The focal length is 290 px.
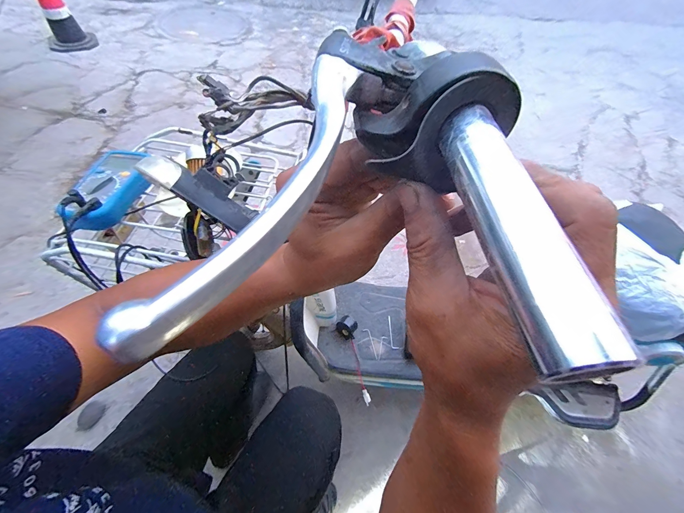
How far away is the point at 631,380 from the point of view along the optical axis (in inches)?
28.49

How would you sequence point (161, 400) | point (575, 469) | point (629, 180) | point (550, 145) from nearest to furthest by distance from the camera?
point (161, 400) → point (575, 469) → point (629, 180) → point (550, 145)

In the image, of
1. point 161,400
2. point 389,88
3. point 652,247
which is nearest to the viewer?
point 389,88

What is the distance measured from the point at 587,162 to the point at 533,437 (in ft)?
5.32

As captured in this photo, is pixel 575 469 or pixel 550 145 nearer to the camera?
pixel 575 469

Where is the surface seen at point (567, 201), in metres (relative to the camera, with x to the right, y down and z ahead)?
(0.083, -0.020, 0.107)

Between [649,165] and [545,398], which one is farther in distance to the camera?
[649,165]

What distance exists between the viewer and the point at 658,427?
925 mm

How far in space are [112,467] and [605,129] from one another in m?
2.79

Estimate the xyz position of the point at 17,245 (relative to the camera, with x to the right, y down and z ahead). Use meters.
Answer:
(-1.255, -0.043, 1.131)

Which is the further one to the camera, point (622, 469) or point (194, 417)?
point (622, 469)

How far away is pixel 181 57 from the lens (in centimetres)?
211.1

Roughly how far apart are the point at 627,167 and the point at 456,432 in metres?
2.29

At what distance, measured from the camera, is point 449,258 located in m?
0.14

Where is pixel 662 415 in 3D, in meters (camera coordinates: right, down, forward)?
(1.026, 0.510, 0.932)

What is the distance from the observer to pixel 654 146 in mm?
1829

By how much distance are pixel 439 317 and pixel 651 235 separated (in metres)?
0.56

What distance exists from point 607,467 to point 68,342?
1.35 meters

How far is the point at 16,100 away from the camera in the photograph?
177.0cm

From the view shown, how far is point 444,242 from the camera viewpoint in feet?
0.44

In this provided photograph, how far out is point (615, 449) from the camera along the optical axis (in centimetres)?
92.3

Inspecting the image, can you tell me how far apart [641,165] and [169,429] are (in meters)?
2.52

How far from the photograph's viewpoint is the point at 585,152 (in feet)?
5.80
